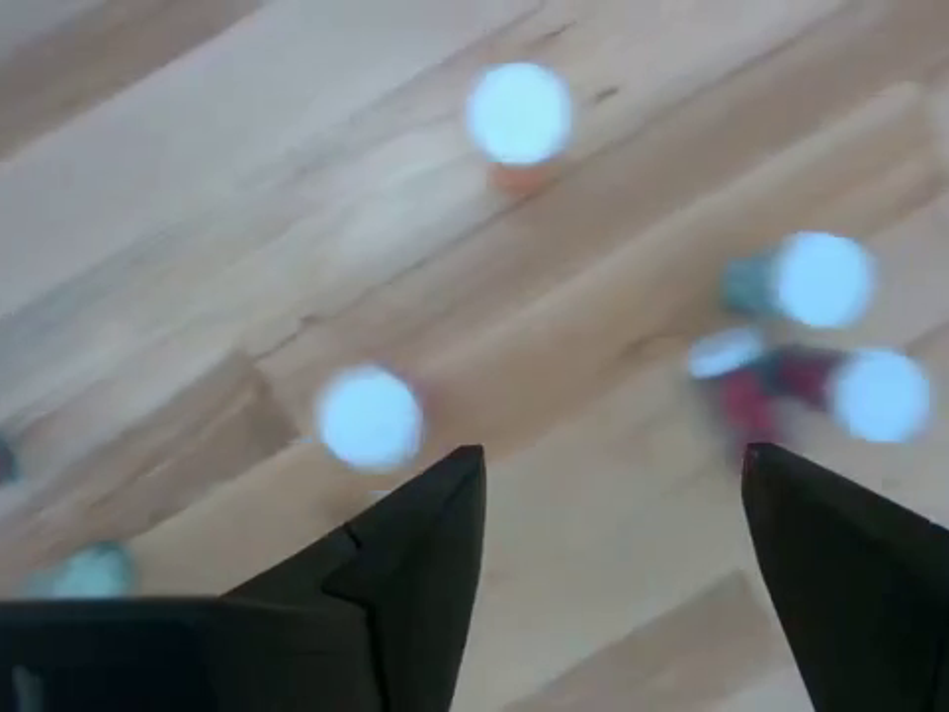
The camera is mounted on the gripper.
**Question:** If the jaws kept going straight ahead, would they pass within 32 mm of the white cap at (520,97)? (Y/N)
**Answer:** N

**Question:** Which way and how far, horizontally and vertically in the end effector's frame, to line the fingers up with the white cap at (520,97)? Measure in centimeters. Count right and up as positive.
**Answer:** -2, 6

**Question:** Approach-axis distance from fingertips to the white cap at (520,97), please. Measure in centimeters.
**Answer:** 8

